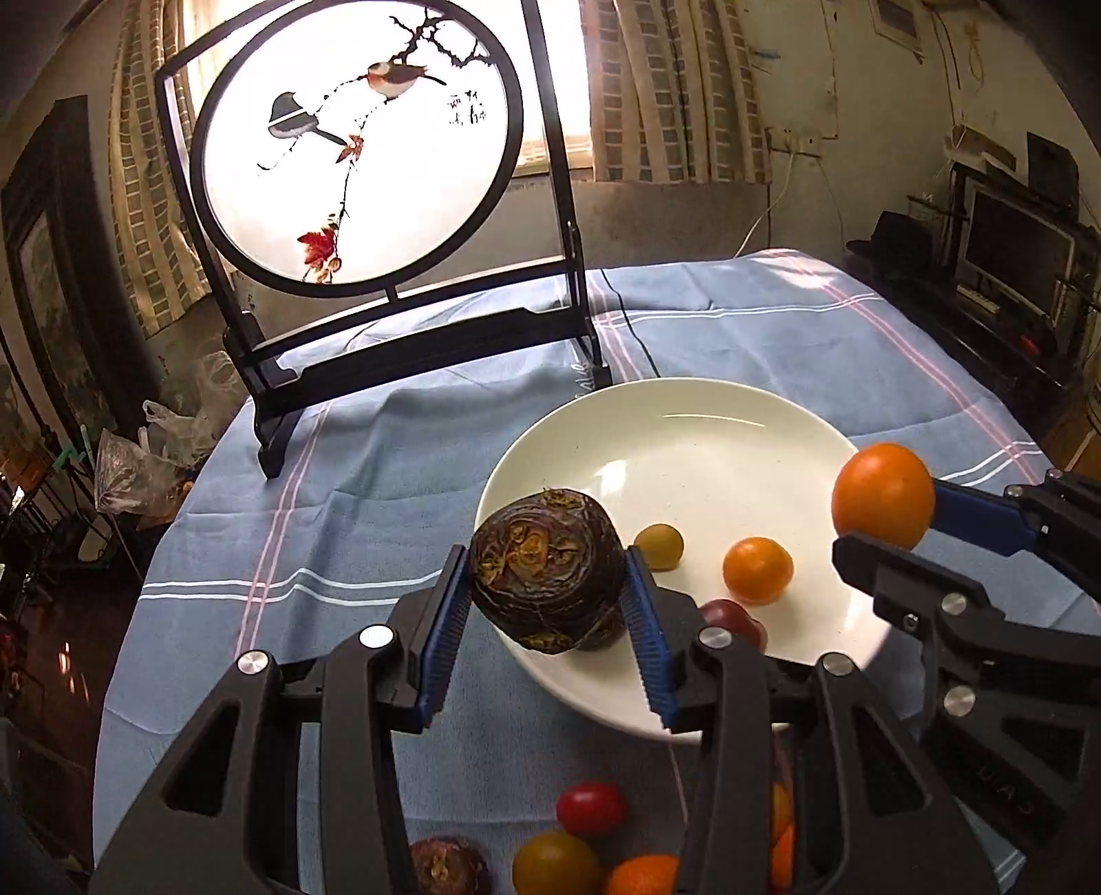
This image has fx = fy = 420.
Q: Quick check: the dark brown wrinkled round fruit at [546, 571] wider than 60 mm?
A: no
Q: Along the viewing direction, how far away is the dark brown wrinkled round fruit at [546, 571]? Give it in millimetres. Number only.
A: 102
